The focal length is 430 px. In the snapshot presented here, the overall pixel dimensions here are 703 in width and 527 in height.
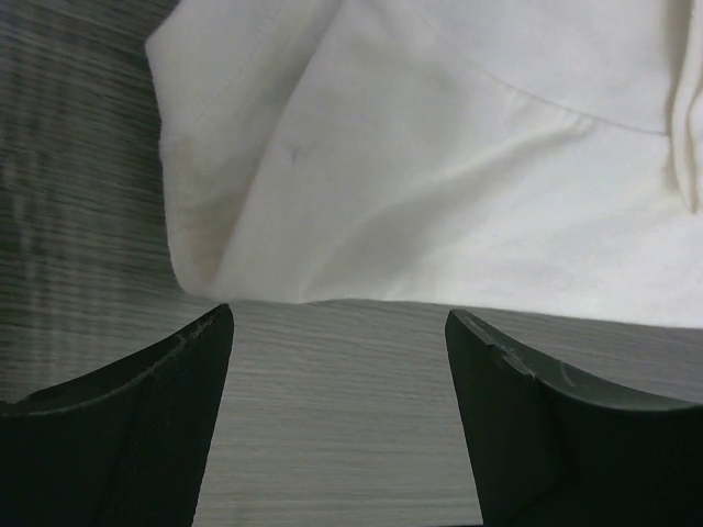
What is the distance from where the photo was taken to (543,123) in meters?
0.152

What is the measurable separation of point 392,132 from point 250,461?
6.61 inches

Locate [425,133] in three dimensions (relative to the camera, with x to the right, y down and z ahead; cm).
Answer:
(2.4, -4.4, 14.4)

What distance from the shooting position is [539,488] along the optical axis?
0.081m

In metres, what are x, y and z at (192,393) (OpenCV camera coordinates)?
(-0.040, 0.032, 0.108)

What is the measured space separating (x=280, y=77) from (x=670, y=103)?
14.4 centimetres

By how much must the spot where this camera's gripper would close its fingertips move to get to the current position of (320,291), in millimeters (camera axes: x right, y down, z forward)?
(-9, -8, 17)

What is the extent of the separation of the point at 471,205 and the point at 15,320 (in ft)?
0.542

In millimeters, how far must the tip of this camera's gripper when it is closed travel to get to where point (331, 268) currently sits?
22

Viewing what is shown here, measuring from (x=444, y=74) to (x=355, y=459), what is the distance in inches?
7.49

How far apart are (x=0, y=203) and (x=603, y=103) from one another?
0.200 m

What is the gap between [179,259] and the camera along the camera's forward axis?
146 mm

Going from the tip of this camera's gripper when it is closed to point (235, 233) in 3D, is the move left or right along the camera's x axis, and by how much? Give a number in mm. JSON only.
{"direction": "left", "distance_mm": 36}

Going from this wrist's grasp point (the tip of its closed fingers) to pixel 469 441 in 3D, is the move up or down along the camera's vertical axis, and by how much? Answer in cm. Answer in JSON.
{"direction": "down", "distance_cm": 3.3}

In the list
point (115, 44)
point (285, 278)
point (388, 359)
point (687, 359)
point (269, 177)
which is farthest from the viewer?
point (687, 359)

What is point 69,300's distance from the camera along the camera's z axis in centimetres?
14.5

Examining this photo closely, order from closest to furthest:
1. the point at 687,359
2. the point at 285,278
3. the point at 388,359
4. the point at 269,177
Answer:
the point at 269,177 → the point at 285,278 → the point at 388,359 → the point at 687,359

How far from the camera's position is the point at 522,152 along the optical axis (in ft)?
0.512

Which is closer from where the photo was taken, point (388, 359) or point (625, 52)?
point (625, 52)

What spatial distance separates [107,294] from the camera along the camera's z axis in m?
0.147

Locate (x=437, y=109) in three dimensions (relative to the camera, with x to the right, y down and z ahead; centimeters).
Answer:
(2.8, -5.1, 14.1)

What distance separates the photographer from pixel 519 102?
14.6cm

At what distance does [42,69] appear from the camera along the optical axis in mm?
111

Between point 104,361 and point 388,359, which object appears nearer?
point 104,361

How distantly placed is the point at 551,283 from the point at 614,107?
2.99 inches

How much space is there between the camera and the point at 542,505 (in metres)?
0.080

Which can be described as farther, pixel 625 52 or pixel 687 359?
pixel 687 359
